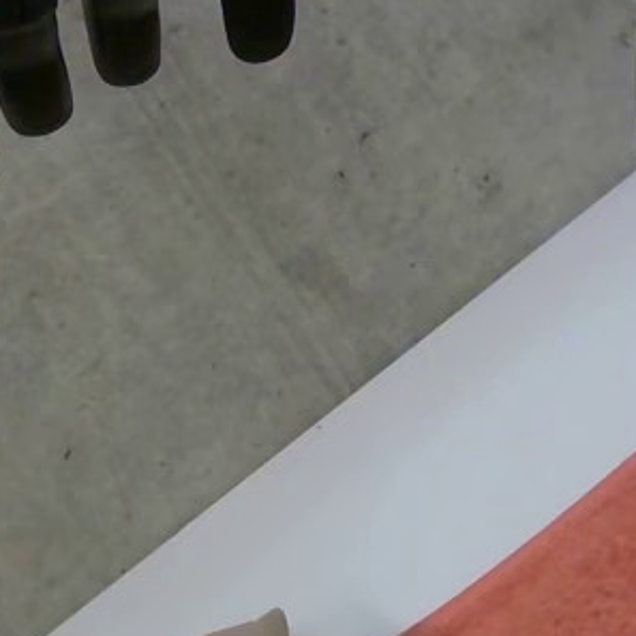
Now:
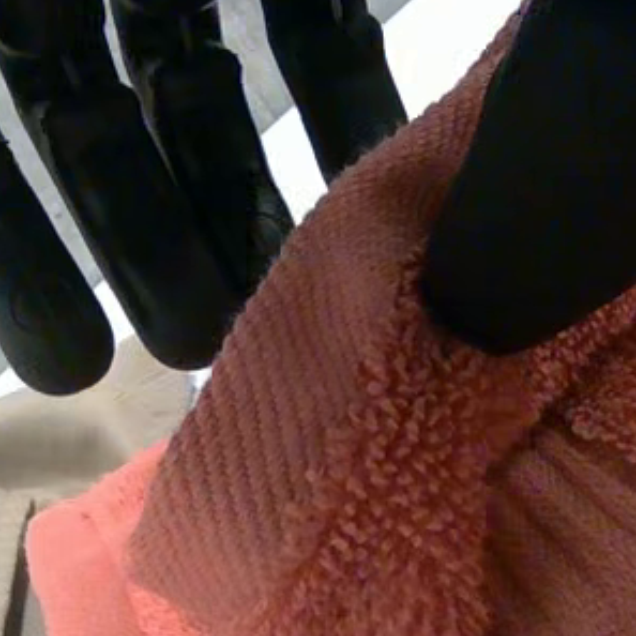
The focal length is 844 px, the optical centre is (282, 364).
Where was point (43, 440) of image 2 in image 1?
out of view
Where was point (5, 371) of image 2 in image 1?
[96, 596]
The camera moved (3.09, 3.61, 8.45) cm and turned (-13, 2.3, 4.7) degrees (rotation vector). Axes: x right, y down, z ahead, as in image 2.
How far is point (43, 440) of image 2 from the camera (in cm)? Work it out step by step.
Match in image 1: out of view, so can't triangulate
Estimated depth: about 26.7 cm
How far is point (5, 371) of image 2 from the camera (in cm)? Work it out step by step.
Match in image 1: (96, 596)
Lens distortion: small
Corrected for the turn = (96, 596) rotated by (13, -2.3, -4.7) degrees = (79, 416)
Shift in x = 79 - 5 = 74 px
Pixels from centre = 79 - 282 = -203 px
Depth = (focal length * move right - pixels from centre * move ahead) / shift = (844 * 3.09 - (-203) * 8.45) / 74 = (2607.96 - (-1715.35)) / 74 = 4323.31 / 74 = 58.4 cm
